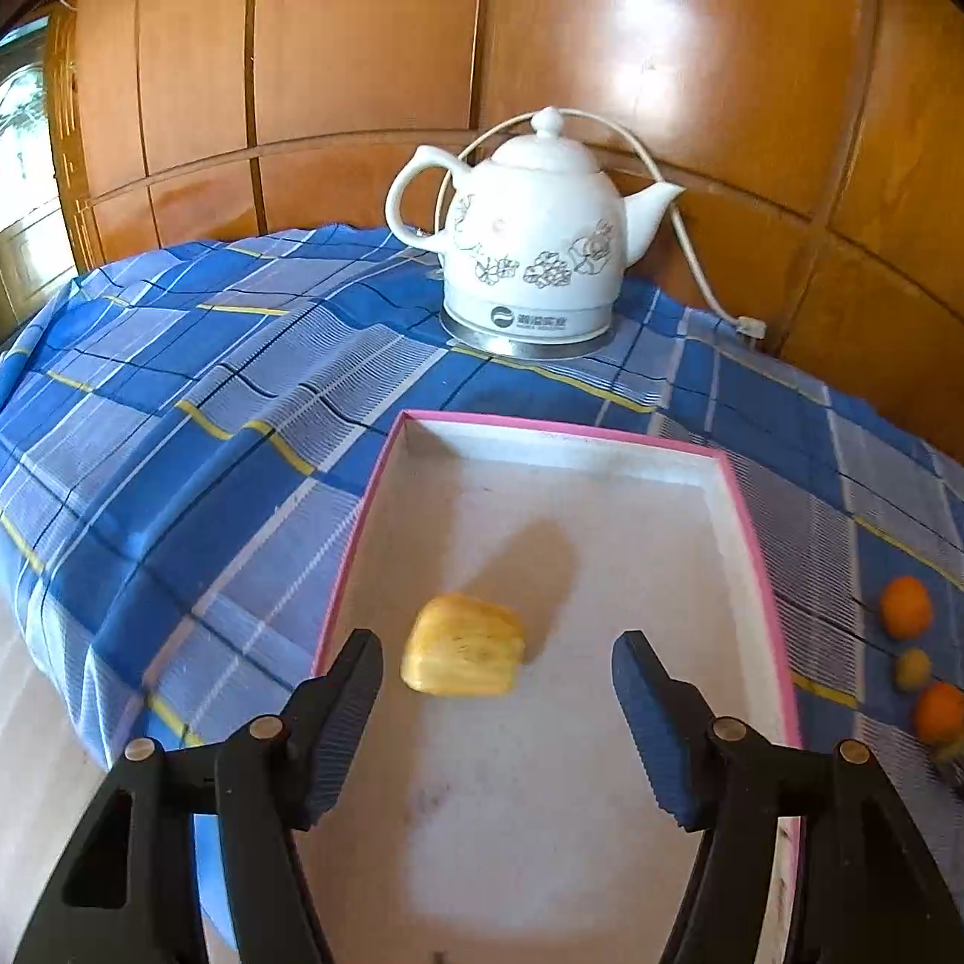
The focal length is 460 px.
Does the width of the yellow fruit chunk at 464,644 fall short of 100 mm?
Yes
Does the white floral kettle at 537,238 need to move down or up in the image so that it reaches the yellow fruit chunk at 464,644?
Down
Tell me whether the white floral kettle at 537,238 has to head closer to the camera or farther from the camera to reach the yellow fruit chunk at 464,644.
Closer
